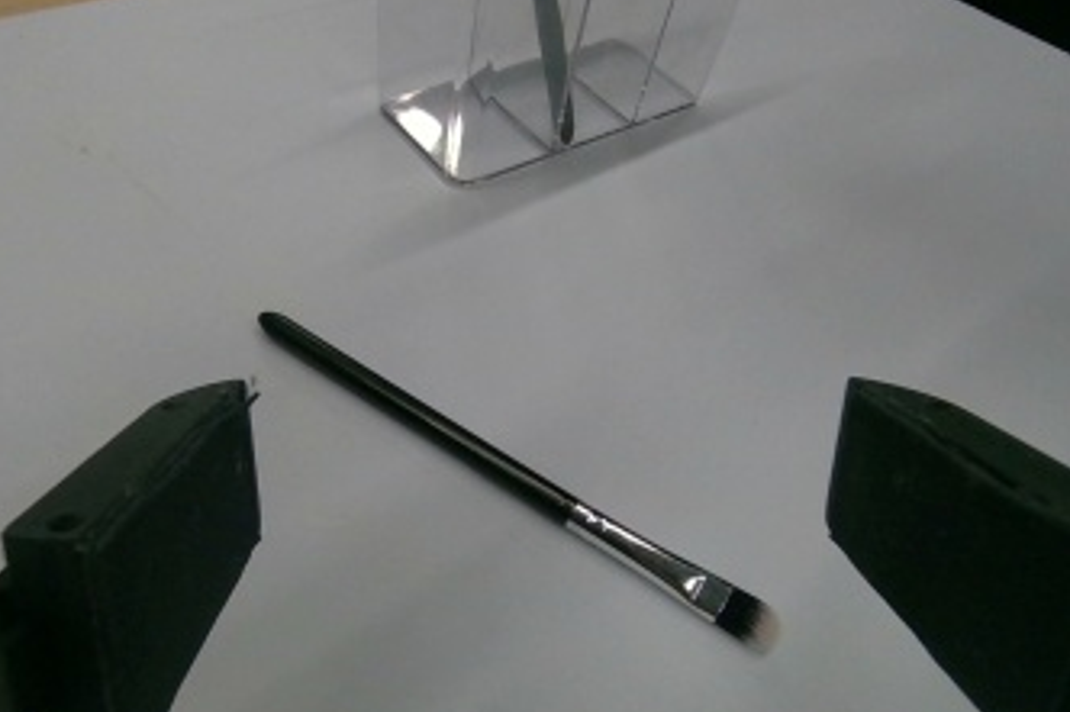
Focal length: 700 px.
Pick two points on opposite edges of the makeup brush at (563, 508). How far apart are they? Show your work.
Actual size ≈ 15.1 cm
Edges: (266, 330), (775, 635)
Size in the image = √((775 − 266)² + (635 − 330)²) = 593 px
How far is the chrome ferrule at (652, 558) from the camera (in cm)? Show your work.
Actual size ≈ 4.1 cm
Edges: (571, 505), (724, 606)
Size in the image = √((724 − 571)² + (606 − 505)²) = 183 px
Distance = focal length × actual size ÷ size in the image = 700 × 4.1 ÷ 183 = 15.7 cm
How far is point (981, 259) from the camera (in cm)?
25.3
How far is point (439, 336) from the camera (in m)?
0.205
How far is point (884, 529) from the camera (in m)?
0.087
